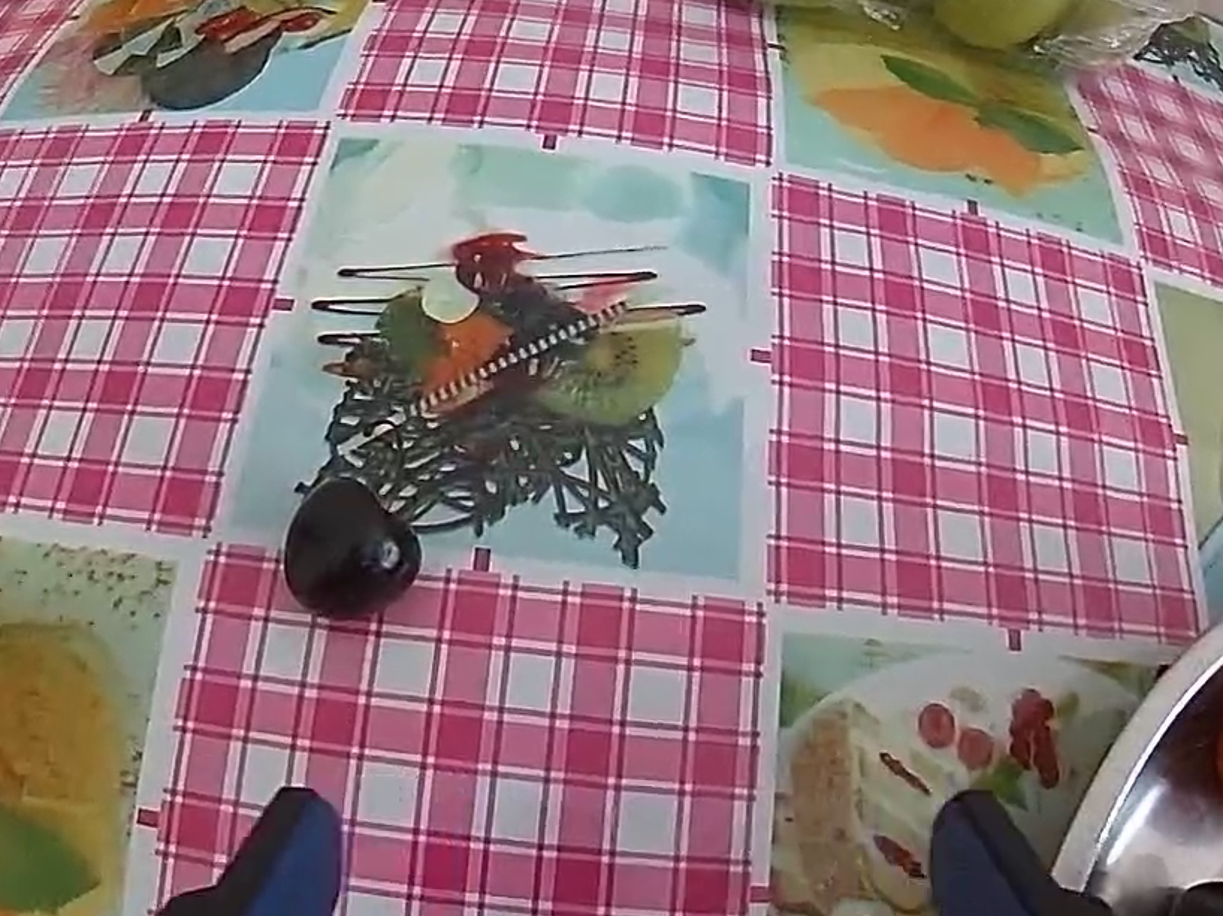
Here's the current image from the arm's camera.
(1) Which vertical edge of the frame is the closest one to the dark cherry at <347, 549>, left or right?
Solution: Left
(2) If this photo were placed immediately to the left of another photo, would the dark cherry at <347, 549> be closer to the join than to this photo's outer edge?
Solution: No
